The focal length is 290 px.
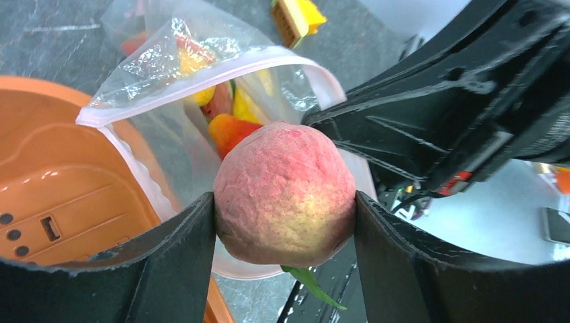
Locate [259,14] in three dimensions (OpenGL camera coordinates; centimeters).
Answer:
(-4.5, 22.2, -43.3)

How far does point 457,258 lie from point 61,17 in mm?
431

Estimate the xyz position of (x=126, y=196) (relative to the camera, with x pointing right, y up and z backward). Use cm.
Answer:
(-16.4, -3.5, -29.0)

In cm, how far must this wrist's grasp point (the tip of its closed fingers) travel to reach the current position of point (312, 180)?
3.6

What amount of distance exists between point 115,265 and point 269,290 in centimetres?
32.1

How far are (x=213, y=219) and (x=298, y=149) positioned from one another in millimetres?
48

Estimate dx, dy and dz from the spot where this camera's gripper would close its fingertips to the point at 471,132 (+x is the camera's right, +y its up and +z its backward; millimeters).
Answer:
(97, 34, -1)

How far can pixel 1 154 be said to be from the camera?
21.0 centimetres

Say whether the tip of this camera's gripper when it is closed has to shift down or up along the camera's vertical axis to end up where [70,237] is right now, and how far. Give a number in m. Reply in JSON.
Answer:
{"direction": "down", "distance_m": 0.051}

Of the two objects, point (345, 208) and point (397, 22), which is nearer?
point (345, 208)

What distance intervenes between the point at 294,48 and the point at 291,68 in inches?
12.57

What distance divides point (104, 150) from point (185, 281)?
0.195 meters

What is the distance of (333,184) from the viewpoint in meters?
0.121

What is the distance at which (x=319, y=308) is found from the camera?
14.71 inches

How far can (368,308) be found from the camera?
11.6 cm

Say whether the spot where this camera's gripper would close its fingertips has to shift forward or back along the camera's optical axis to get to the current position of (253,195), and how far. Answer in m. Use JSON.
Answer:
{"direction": "back", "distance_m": 0.035}

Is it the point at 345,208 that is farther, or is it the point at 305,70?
the point at 305,70

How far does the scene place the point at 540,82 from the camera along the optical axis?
0.135m

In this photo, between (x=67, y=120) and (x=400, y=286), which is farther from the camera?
(x=67, y=120)

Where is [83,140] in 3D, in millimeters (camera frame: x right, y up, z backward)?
(-155, 17, -216)

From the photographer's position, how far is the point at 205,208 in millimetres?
118

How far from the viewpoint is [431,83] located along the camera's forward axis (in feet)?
0.460

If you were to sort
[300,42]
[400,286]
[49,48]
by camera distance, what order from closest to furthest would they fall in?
[400,286], [49,48], [300,42]

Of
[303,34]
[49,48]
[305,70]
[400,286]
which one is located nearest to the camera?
[400,286]

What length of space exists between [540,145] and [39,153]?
1.137 feet

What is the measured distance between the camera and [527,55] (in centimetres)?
12.6

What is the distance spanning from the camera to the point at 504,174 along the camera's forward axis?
59.7 centimetres
